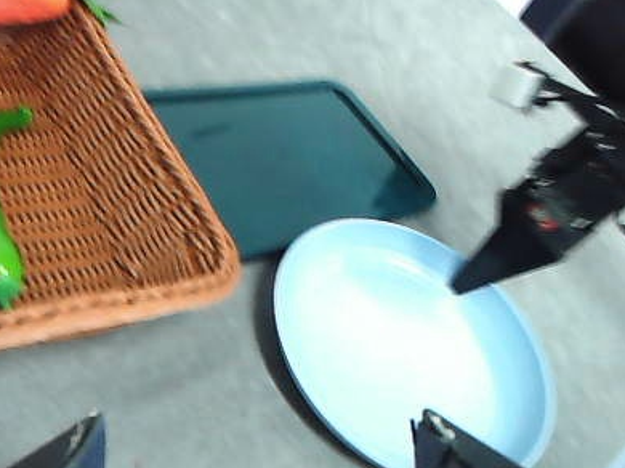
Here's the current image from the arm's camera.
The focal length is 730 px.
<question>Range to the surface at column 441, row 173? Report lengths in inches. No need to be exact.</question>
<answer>27 in</answer>
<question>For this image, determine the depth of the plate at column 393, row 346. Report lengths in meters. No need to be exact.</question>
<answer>0.50 m</answer>
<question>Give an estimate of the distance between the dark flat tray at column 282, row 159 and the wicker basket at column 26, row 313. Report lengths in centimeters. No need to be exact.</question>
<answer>31 cm</answer>
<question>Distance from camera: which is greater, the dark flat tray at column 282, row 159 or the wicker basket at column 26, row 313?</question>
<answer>The dark flat tray</answer>
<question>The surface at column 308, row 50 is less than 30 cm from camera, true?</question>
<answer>No</answer>
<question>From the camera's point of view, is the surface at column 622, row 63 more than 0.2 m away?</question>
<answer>Yes</answer>
